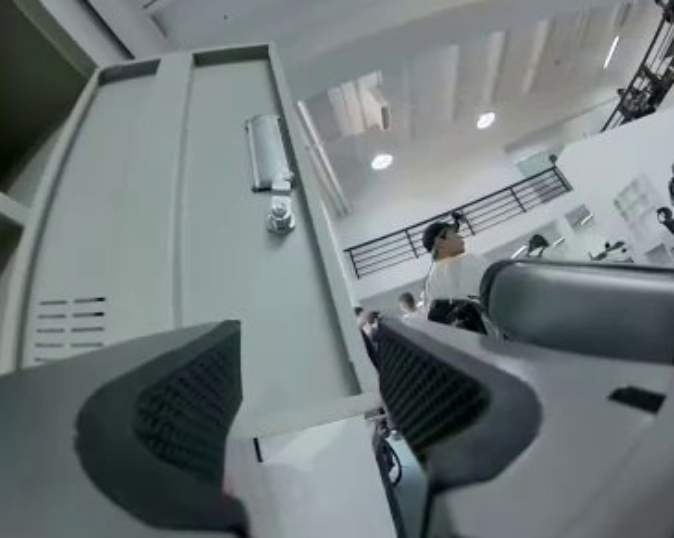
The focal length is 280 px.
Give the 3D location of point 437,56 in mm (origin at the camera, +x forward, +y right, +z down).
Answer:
(3294, 1620, -3083)

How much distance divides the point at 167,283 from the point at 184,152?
0.128 m

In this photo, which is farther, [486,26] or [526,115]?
[526,115]

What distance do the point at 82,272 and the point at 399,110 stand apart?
500.5 cm

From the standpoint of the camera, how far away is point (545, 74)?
398.6 cm

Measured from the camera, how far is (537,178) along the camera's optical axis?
565.3cm

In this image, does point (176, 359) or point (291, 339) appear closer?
point (176, 359)

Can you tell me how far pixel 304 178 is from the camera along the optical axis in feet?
0.711

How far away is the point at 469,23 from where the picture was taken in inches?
39.42

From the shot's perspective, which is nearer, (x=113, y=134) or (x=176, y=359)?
(x=176, y=359)

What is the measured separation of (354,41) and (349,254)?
18.695ft

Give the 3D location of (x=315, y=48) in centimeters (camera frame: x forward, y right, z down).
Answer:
(102.2, -8.5, -100.5)

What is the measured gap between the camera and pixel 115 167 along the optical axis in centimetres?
20.4

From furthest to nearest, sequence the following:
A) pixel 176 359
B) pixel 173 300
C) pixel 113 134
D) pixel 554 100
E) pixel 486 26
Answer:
pixel 554 100 > pixel 486 26 > pixel 113 134 > pixel 173 300 > pixel 176 359

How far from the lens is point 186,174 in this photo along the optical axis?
8.39 inches

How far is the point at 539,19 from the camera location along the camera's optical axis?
1.029 m

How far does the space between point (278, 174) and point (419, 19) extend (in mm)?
1357

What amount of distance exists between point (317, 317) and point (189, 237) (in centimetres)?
11.1

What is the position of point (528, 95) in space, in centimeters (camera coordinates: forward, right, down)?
(445.5, 410.3, -329.8)

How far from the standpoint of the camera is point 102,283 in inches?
6.75

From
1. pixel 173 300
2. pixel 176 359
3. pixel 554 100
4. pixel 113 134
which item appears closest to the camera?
pixel 176 359

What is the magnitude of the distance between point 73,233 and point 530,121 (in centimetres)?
743.1

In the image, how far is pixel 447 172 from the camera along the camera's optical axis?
6.018m
